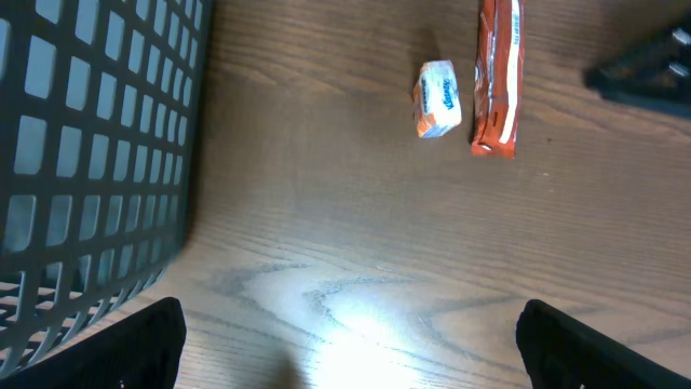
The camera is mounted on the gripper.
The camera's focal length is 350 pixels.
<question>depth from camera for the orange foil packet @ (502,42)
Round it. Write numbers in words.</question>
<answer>thirty-four centimetres</answer>
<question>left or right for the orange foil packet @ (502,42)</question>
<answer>right</answer>
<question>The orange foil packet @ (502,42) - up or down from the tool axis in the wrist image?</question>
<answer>up</answer>
